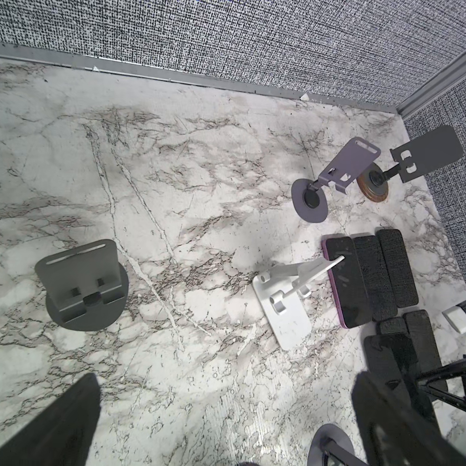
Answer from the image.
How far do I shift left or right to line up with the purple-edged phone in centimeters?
21.4 cm to the right, approximately.
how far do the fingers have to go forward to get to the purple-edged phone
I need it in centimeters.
Looks like 31.9 cm.
